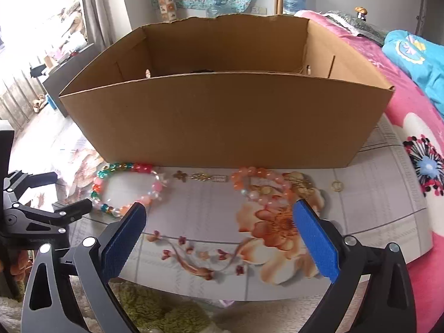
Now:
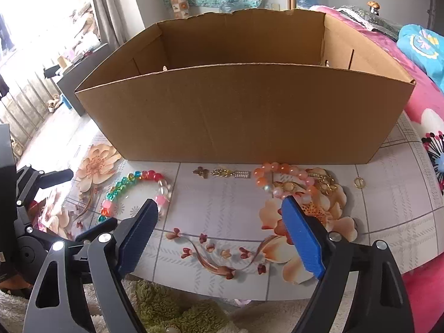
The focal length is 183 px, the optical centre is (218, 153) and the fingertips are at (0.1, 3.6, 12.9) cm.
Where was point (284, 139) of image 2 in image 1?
[259, 145]
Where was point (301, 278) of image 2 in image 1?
[279, 279]
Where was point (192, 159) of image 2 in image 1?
[170, 163]
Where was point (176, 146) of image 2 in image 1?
[155, 151]
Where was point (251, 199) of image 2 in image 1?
[228, 202]
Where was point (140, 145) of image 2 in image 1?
[121, 150]
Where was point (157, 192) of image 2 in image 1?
[137, 196]
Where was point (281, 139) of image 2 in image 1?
[256, 145]
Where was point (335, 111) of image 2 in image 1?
[311, 117]
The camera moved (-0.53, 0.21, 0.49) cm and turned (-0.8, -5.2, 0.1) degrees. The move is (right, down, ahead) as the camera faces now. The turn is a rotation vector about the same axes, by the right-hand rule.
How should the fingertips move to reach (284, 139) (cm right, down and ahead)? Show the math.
Same point in image 1: (259, 145)
Lens distortion: small
With the camera's turn undone = (259, 145) rotated by (0.8, 5.2, -0.1) degrees = (277, 142)
Shift in x = 277 - 284 = -7 px, too small to triangulate
Depth ~ 14.6 cm
Right of the camera ~ 5.5 cm
Down from the camera ~ -1.2 cm
Offset = (right, down, depth) - fingertips = (5.5, -1.2, 14.6) - (0.1, 3.6, 12.9) = (5.4, -4.8, 1.7) cm
Between the fingers? no
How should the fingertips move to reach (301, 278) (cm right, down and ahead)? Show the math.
Same point in image 1: (279, 279)
Lens distortion: too large to triangulate
Depth ~ 11.3 cm
Right of the camera ~ 6.8 cm
Down from the camera ~ 10.2 cm
Offset = (right, down, depth) - fingertips = (6.8, 10.2, 11.3) - (0.1, 3.6, 12.9) = (6.7, 6.6, -1.6) cm
Between the fingers? no
